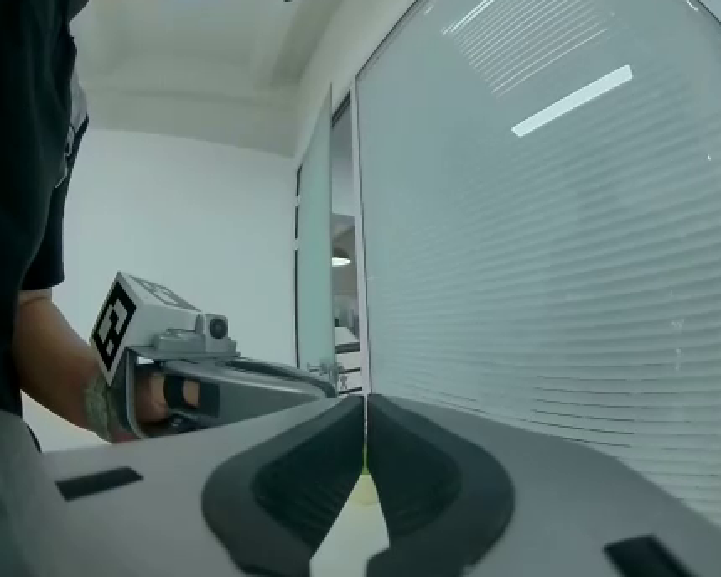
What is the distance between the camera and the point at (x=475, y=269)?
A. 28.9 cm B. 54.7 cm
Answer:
B
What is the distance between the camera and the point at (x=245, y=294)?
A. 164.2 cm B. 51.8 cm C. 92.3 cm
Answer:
A
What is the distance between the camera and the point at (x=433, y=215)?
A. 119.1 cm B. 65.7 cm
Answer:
B
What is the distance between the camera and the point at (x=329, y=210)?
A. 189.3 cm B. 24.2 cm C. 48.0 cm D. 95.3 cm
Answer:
D
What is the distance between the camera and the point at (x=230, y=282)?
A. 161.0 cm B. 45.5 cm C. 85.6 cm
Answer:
A
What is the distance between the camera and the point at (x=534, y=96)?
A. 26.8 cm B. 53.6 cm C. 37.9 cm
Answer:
C
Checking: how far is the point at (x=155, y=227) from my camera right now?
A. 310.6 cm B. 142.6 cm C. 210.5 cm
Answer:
B
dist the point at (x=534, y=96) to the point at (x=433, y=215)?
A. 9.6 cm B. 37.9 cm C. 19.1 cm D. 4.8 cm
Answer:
B
